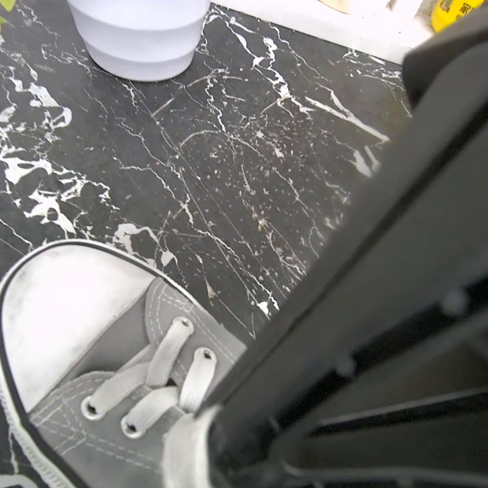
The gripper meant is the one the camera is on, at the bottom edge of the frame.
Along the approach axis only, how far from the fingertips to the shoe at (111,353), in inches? 1.7 inches
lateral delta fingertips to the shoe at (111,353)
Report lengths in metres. left 0.045 metres
